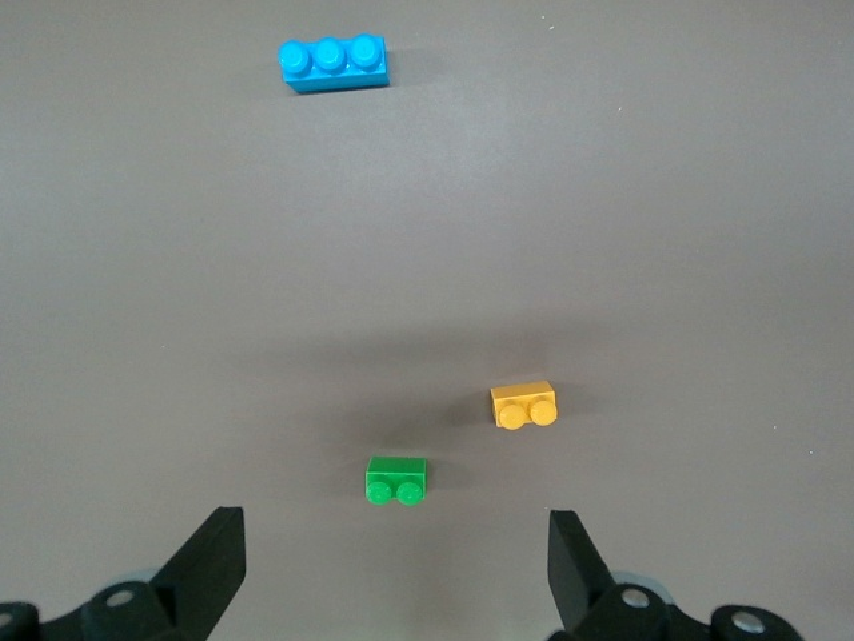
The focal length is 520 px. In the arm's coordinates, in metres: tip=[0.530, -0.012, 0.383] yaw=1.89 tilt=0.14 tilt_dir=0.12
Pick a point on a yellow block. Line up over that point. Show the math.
Yellow block: pixel (523, 403)
Where the gripper would land: (430, 303)
Offset right in the image ≈ 0.093 m
Offset up in the image ≈ -0.097 m
Image right, in the arm's axes = (cos(yaw), sin(yaw)) = (cos(1.89), sin(1.89)) = (-0.314, 0.949)
Image up, in the arm's axes = (-sin(yaw), cos(yaw)) = (-0.949, -0.314)
Move = offset right · image right + offset up · image up = 0.093 · (-0.314, 0.949) + (-0.097) · (-0.949, -0.314) = (0.063, 0.119) m
Target = tip + move = (0.530, -0.012) + (0.063, 0.119) = (0.593, 0.107) m
Length of the move = √(0.063² + 0.119²) = 0.135 m
Lined up to begin with (within 0.02 m)? 0.135 ≥ 0.02, so no
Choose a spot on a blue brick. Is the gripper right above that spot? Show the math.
Blue brick: pixel (324, 66)
Where the gripper would land: (430, 303)
Offset right in the image ≈ -0.088 m
Offset up in the image ≈ 0.223 m
Image right, in the arm's axes = (cos(yaw), sin(yaw)) = (cos(1.89), sin(1.89)) = (-0.314, 0.949)
Image up, in the arm's axes = (-sin(yaw), cos(yaw)) = (-0.949, -0.314)
Move = offset right · image right + offset up · image up = -0.088 · (-0.314, 0.949) + 0.223 · (-0.949, -0.314) = (-0.184, -0.154) m
Target = tip + move = (0.530, -0.012) + (-0.184, -0.154) = (0.346, -0.166) m
Length of the move = √((-0.184)² + (-0.154)²) = 0.240 m
Lined up (within 0.02 m)? 0.240 ≥ 0.02, so no
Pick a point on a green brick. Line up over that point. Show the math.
Green brick: pixel (398, 480)
Where the gripper would land: (430, 303)
Offset right in the image ≈ -0.037 m
Offset up in the image ≈ -0.180 m
Image right, in the arm's axes = (cos(yaw), sin(yaw)) = (cos(1.89), sin(1.89)) = (-0.314, 0.949)
Image up, in the arm's axes = (-sin(yaw), cos(yaw)) = (-0.949, -0.314)
Move = offset right · image right + offset up · image up = -0.037 · (-0.314, 0.949) + (-0.180) · (-0.949, -0.314) = (0.182, 0.021) m
Target = tip + move = (0.530, -0.012) + (0.182, 0.021) = (0.712, 0.009) m
Length of the move = √(0.182² + 0.021²) = 0.183 m
Lined up to begin with (within 0.02 m)? 0.183 ≥ 0.02, so no
